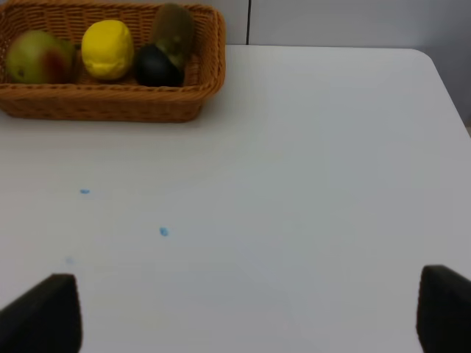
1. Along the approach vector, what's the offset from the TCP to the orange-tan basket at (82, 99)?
15.2 inches.
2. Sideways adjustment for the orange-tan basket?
6.7 inches to the left.
